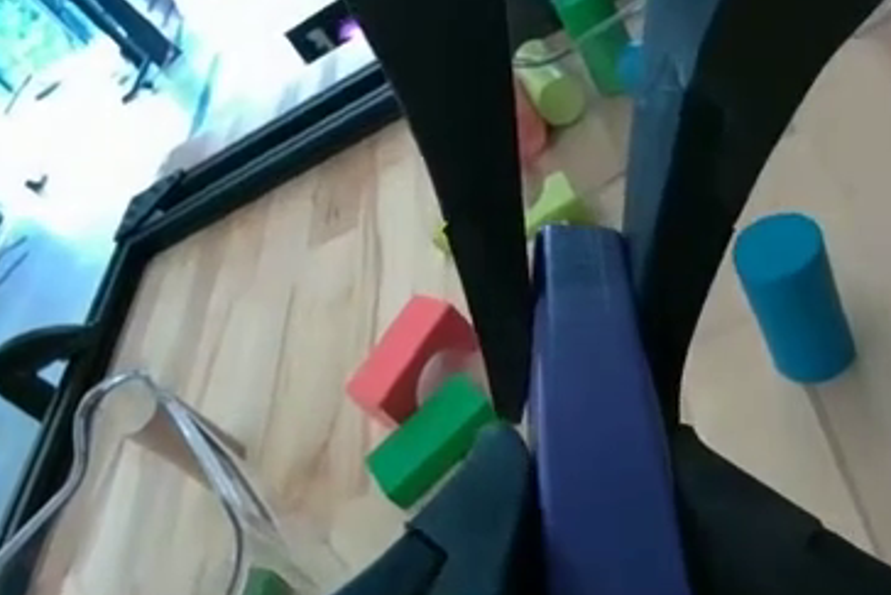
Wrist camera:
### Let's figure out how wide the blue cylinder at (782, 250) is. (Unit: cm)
That'd be about 2.7 cm.

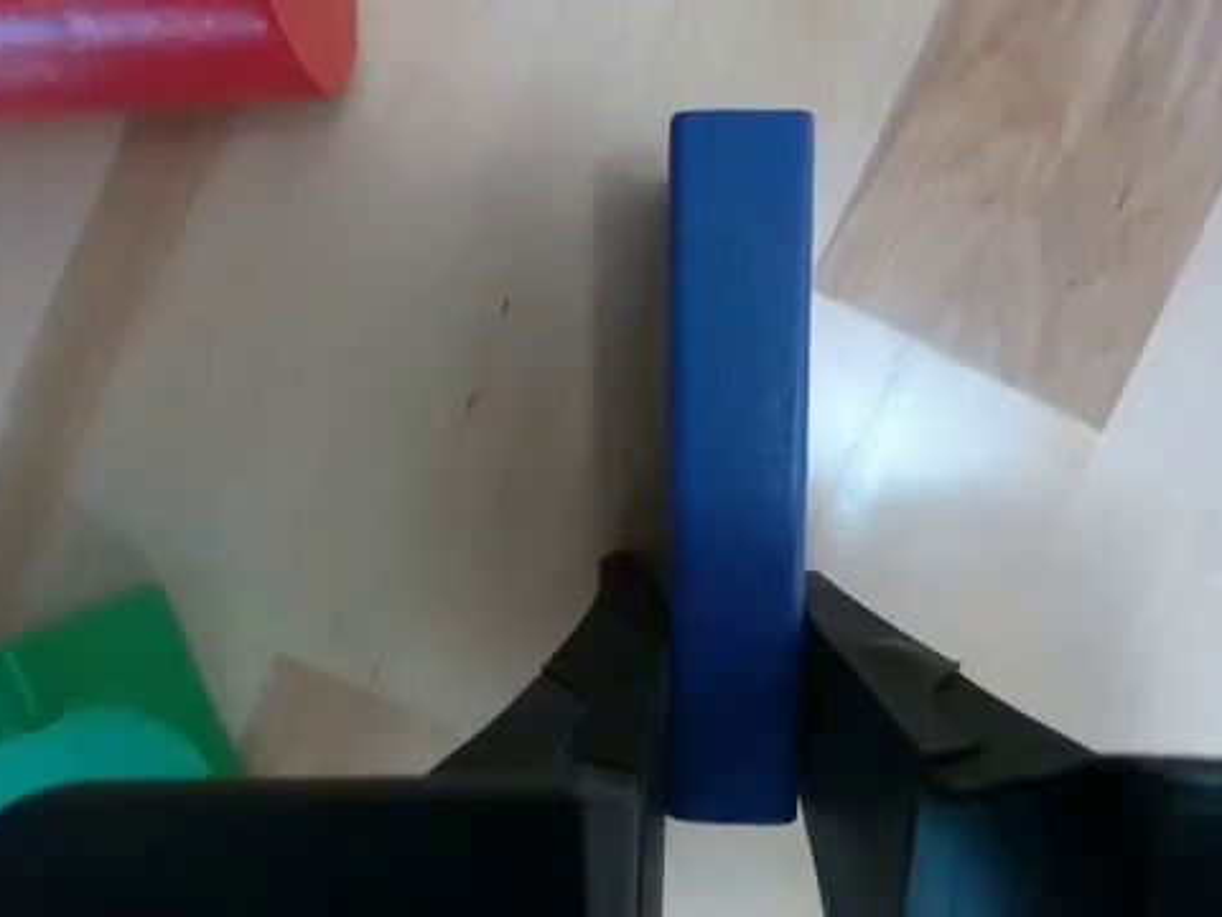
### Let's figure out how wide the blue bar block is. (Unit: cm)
That'd be about 1.4 cm.

